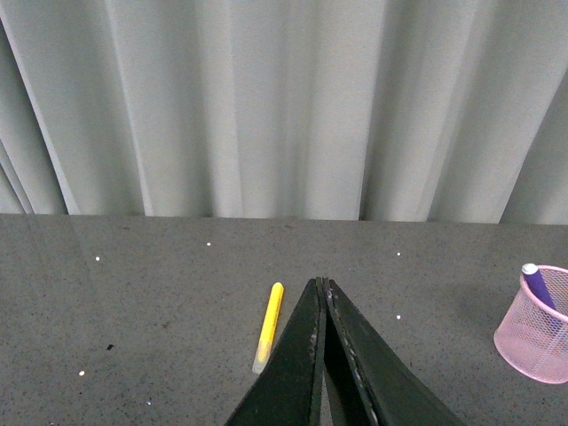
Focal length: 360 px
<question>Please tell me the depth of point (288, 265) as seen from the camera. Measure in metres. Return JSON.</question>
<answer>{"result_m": 0.535}</answer>
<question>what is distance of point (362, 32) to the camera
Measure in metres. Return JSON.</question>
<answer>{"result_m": 0.468}</answer>
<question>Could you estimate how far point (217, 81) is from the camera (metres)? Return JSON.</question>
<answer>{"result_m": 0.510}</answer>
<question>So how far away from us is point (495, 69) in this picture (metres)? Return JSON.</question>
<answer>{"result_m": 0.546}</answer>
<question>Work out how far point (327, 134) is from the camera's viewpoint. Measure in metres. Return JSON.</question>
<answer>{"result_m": 0.561}</answer>
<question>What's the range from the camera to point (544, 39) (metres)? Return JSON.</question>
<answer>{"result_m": 0.496}</answer>
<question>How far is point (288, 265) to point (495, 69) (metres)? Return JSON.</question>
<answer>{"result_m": 0.442}</answer>
